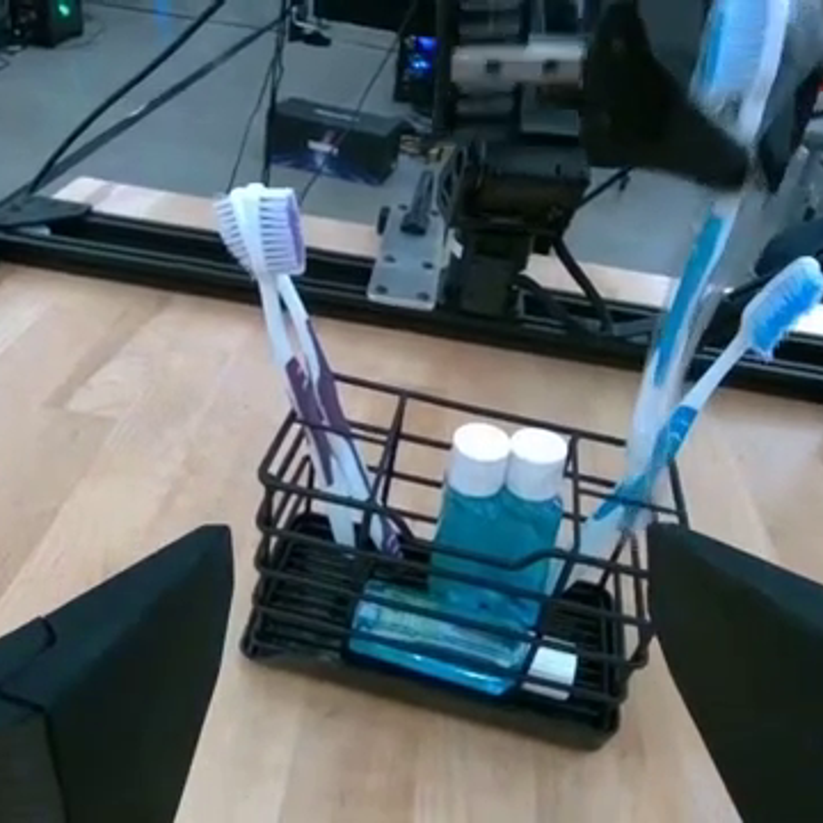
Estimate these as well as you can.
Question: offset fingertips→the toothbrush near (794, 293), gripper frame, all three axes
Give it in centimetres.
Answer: It needs 14.1 cm right, 0.8 cm up and 16.3 cm forward.

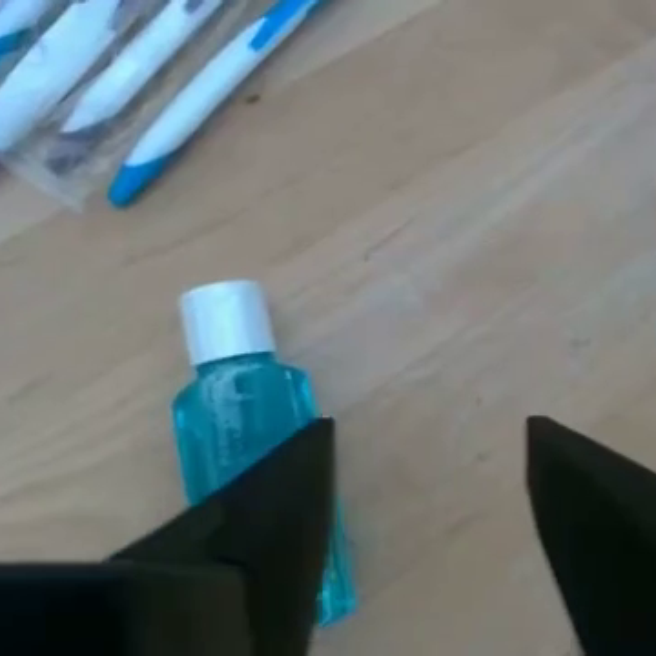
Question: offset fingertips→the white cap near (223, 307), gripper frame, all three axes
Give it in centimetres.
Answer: It needs 4.7 cm left, 1.2 cm up and 4.3 cm forward.

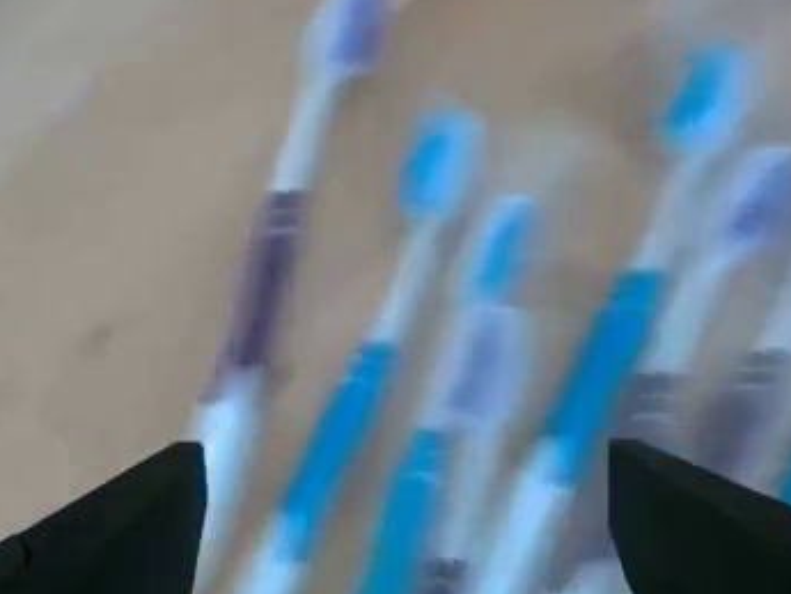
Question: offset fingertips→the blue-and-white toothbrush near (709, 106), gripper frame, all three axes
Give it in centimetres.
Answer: It needs 9.1 cm right, 4.5 cm up and 11.1 cm forward.

